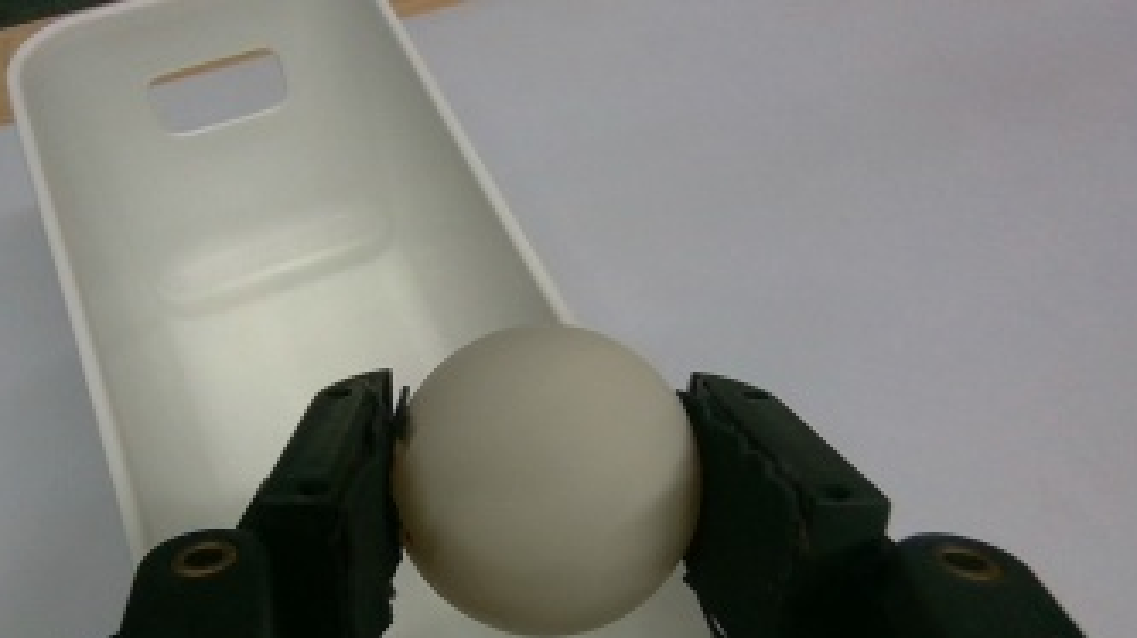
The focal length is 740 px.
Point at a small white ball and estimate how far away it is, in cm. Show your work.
Pixel: (544, 472)
Edges: (394, 481), (698, 481)
Apparent size = 698 - 394 = 304 px
Real size ~ 3.7 cm
Distance from the camera = focal length * real size / apparent size = 740 * 3.7 / 304 = 9.0 cm
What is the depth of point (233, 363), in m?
0.254
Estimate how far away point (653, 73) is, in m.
0.324
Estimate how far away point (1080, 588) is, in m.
0.223
